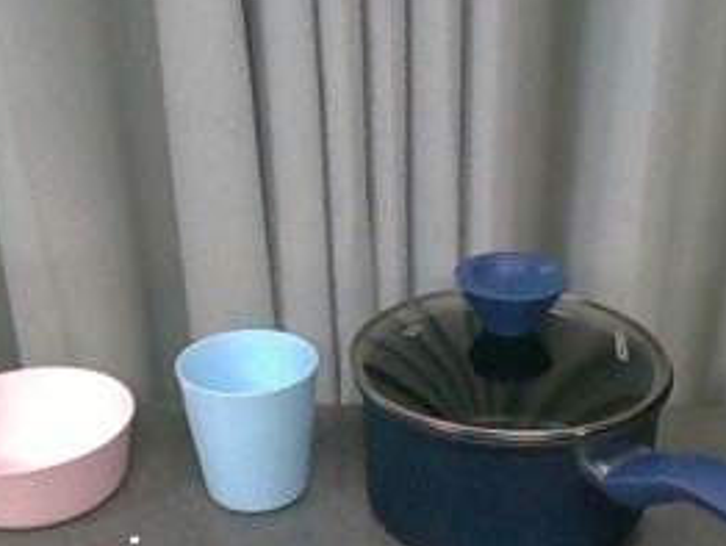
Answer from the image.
[request] what is distance of the spot at pixel column 602, row 192 to the camera
Use a full sentence.
[reply] The camera sees the spot at pixel column 602, row 192 at a depth of 676 millimeters.
[request] Has the spot at pixel column 611, row 109 got more than 300 millimeters of space between it and the camera? True or false?
[reply] True.
[request] What's the depth to the spot at pixel column 134, row 458? Use a full sentence.
[reply] From where the picture was taken, the spot at pixel column 134, row 458 is about 674 millimeters away.
[request] What is the depth value of the spot at pixel column 250, row 145? Use a full sentence.
[reply] The distance from the camera to the spot at pixel column 250, row 145 is 655 millimeters.
